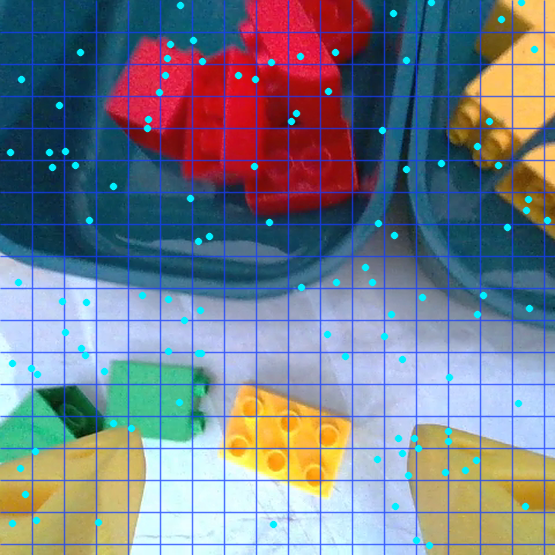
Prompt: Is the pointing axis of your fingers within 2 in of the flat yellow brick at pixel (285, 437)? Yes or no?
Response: no

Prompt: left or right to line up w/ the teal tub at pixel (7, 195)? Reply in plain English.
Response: Aligning the TCP with the teal tub at pixel (7, 195) requires a shift to the left.

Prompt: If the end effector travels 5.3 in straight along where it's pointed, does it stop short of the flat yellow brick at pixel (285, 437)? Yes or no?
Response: no

